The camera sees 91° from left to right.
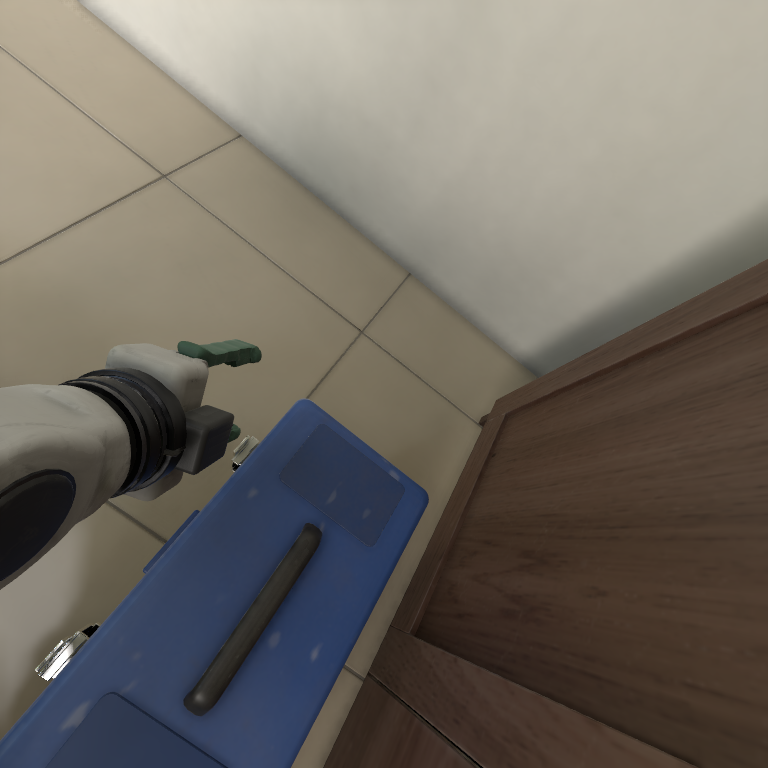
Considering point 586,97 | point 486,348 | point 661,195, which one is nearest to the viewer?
point 586,97

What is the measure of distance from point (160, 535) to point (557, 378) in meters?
0.58

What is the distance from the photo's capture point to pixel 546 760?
0.760 feet

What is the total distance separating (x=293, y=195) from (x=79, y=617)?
76.4 centimetres

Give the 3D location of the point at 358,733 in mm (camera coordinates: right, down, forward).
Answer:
(-27, 368, 399)

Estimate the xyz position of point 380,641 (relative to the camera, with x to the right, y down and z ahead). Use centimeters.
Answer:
(-0.5, 36.9, 54.3)

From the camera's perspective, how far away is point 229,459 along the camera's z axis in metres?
0.56

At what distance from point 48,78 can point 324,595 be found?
0.97m

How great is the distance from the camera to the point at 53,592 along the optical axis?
17.09 inches

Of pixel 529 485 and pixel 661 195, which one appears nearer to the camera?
pixel 529 485

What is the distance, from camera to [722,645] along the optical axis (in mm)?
204

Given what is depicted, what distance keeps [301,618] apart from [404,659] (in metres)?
0.14

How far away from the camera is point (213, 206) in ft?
2.31

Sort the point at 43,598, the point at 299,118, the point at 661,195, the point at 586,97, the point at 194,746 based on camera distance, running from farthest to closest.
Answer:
the point at 299,118 > the point at 661,195 > the point at 586,97 > the point at 43,598 > the point at 194,746

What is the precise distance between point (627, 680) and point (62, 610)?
0.56m

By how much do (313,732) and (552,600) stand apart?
38.2 centimetres

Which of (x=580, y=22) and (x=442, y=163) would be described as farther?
(x=442, y=163)

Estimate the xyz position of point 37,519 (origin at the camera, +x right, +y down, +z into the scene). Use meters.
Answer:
(-0.122, 0.048, 0.134)

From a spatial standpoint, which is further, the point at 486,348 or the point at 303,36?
the point at 486,348

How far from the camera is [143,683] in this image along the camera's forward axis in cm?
30.4

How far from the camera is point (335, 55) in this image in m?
0.59

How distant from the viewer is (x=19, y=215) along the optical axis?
569 mm

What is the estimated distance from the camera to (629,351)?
44.1 cm
